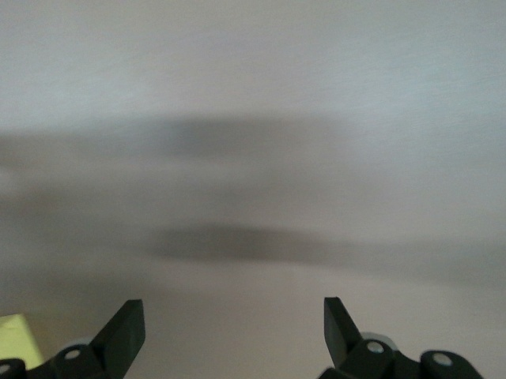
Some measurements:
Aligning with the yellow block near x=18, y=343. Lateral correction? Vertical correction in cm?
left 23.9 centimeters and down 12.1 centimeters
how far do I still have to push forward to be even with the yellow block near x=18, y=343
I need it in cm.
roughly 14.9 centimeters
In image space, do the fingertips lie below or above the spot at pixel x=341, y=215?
below
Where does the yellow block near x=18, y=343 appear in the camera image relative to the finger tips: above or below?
below
